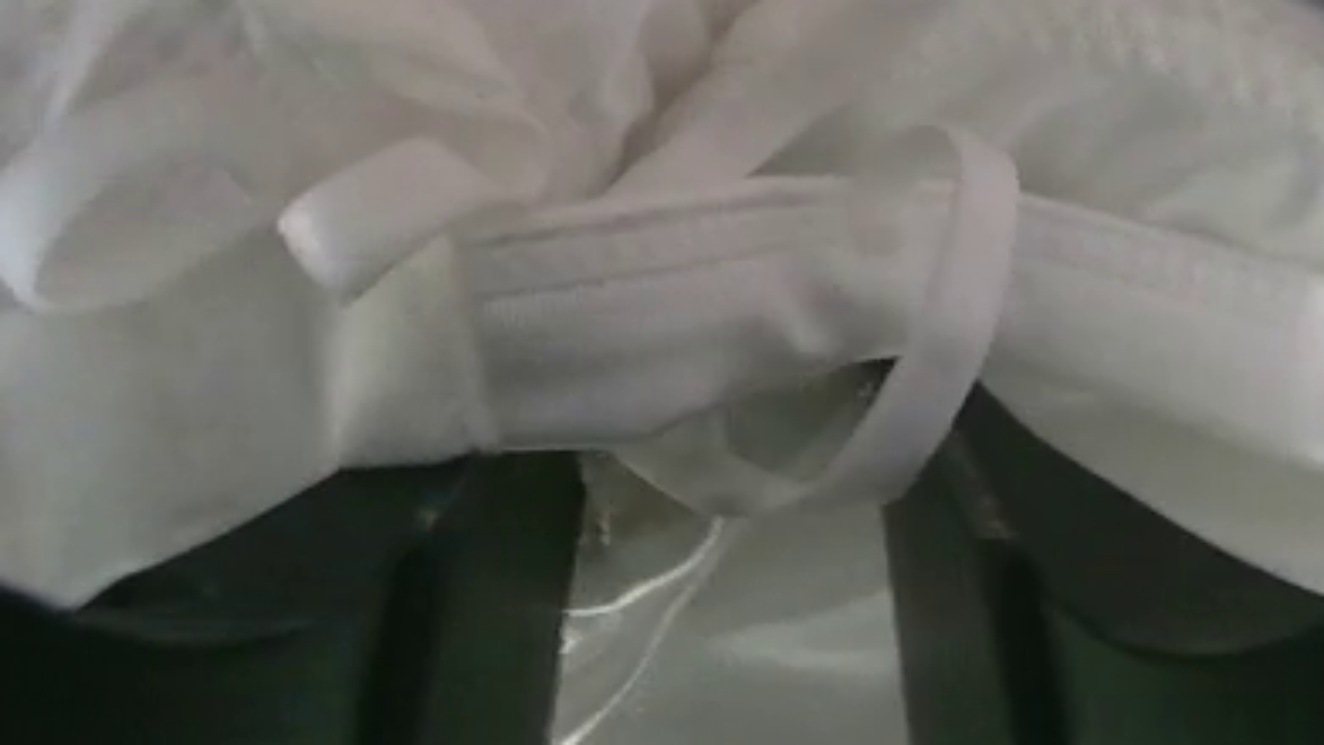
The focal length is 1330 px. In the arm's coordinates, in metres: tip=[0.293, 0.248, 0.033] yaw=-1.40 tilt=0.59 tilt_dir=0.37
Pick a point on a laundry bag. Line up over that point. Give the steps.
Laundry bag: pixel (689, 11)
Where the gripper would land: (725, 365)
Error right in the image ≈ -0.007 m
Error up in the image ≈ 0.038 m
Image right, in the arm's axes = (cos(yaw), sin(yaw)) = (cos(-1.40), sin(-1.40)) = (0.170, -0.985)
Image up, in the arm's axes = (-sin(yaw), cos(yaw)) = (0.985, 0.170)
Move = error right · image right + error up · image up = -0.007 · (0.170, -0.985) + 0.038 · (0.985, 0.170) = (0.036, 0.013) m
Target = tip + move = (0.293, 0.248) + (0.036, 0.013) = (0.329, 0.261) m
Length of the move = √(0.036² + 0.013²) = 0.038 m
Already lined up (within 0.02 m)? 0.038 ≥ 0.02, so no
